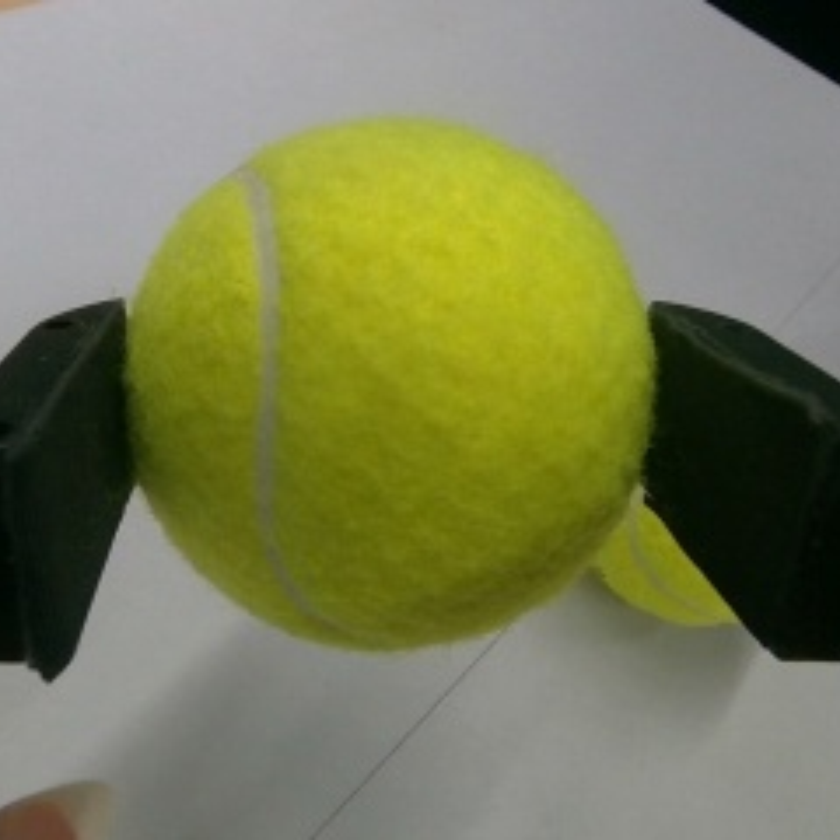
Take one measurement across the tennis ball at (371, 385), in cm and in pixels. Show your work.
True size ≈ 6.6 cm
Edge pixels: (127, 385), (652, 385)
Apparent size = 652 − 127 = 525 px
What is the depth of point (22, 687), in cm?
16.6
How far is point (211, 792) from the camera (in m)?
0.16
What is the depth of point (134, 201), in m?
0.26
